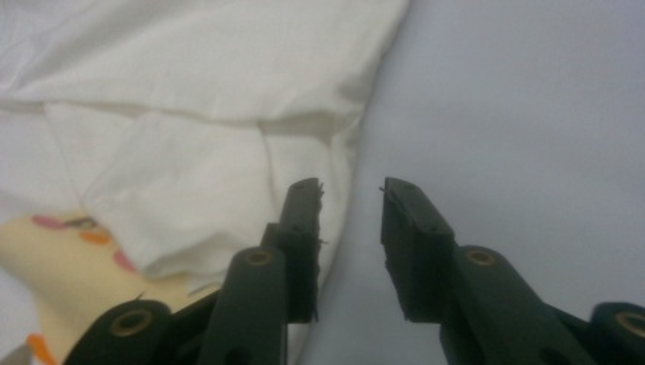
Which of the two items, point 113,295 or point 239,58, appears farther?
point 239,58

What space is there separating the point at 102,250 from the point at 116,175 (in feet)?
0.124

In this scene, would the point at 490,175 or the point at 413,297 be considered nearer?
the point at 413,297

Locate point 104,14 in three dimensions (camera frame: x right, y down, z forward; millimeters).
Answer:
(-128, -99, 193)

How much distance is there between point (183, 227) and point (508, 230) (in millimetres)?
135

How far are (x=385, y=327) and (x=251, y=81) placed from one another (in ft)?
0.432

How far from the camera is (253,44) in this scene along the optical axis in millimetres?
182

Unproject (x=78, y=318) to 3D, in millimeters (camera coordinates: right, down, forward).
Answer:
(-88, 49, 118)

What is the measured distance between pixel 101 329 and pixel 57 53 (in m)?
0.210

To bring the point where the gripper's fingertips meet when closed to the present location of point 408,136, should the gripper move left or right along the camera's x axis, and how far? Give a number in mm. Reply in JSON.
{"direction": "right", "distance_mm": 33}

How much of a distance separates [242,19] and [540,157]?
0.175 m

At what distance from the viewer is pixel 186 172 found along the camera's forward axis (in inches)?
6.12

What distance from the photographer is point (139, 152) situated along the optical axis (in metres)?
0.161

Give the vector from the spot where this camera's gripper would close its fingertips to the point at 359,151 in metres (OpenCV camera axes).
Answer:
(0.009, -0.022, 0.046)

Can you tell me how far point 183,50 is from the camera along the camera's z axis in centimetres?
18.6

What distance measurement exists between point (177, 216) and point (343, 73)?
101mm

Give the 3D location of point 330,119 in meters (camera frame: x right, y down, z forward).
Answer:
(0.004, -0.029, 0.154)

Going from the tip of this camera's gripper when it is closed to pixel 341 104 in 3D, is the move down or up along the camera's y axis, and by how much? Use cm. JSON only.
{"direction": "up", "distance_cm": 4.3}

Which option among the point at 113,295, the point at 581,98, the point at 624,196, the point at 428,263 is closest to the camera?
the point at 428,263

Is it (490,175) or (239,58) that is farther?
(239,58)

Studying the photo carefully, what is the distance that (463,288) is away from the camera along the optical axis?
6.3cm

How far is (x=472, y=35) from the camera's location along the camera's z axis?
0.597ft

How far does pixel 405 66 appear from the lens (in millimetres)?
177

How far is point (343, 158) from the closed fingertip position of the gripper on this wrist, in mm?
39

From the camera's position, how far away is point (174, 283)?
125 millimetres

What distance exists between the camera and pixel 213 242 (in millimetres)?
129

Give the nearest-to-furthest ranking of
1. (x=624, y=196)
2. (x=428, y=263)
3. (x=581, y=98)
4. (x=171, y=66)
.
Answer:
(x=428, y=263)
(x=624, y=196)
(x=581, y=98)
(x=171, y=66)
